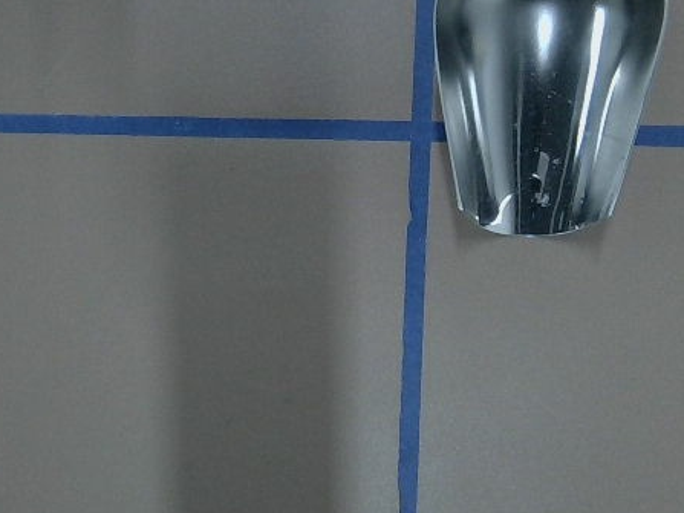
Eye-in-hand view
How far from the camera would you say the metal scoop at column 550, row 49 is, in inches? About 11.8 in
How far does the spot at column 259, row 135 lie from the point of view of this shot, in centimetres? About 35.7 cm
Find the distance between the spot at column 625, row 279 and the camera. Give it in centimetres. About 34.2 cm
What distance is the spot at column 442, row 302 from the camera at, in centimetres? About 35.3 cm
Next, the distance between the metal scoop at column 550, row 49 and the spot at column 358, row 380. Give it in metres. About 0.182 m
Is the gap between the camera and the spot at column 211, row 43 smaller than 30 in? Yes
